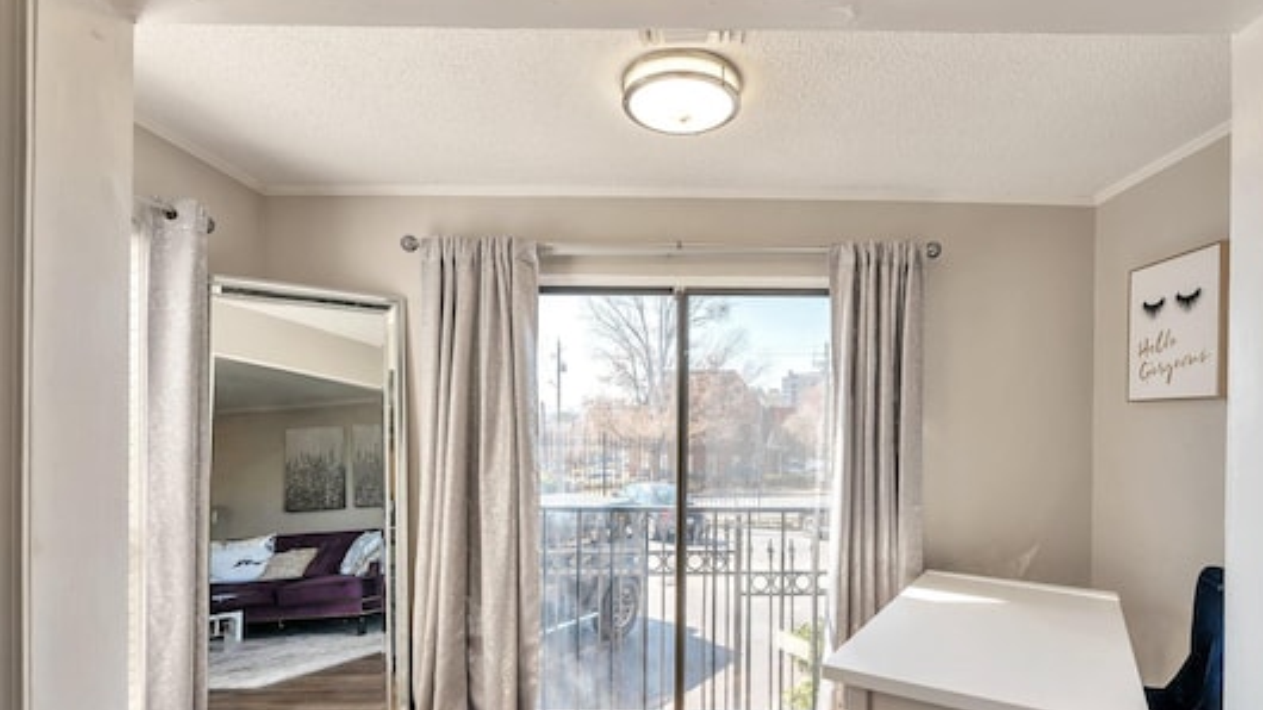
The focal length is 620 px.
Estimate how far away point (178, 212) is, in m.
1.995
